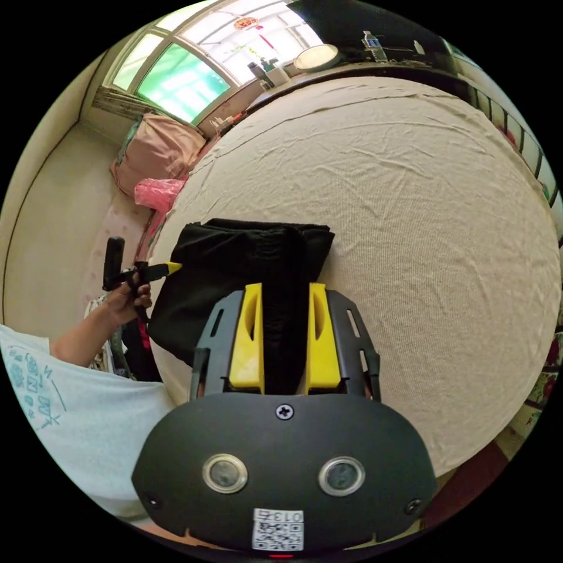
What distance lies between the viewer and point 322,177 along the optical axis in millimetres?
221

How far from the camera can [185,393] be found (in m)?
0.263

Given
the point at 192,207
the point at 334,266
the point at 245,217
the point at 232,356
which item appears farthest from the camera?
the point at 192,207

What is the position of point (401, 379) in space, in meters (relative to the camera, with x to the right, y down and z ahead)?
(0.112, 0.086, 0.113)

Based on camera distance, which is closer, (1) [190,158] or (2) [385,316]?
(2) [385,316]

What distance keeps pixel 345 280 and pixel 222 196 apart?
37.8 centimetres

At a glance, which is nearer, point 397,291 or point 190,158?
point 397,291

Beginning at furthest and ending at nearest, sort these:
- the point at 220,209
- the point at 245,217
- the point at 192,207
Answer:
1. the point at 192,207
2. the point at 220,209
3. the point at 245,217

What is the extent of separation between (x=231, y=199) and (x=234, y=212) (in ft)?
0.180

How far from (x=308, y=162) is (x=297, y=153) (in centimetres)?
5.4

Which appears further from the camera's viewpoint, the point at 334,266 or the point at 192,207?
the point at 192,207

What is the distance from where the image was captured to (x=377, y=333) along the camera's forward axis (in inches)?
5.42

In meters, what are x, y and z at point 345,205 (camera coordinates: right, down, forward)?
(0.083, -0.105, 0.190)

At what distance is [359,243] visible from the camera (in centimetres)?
16.9

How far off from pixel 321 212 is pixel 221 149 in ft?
2.313

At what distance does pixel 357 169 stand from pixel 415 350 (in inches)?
9.70

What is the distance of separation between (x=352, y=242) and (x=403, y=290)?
0.077m

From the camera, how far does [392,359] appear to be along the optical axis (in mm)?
124

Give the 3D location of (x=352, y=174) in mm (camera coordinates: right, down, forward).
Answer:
(104, -164, 195)

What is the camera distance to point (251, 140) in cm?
42.2

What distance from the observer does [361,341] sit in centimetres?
7.5

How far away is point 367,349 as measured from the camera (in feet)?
0.235

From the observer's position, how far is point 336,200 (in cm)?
19.8
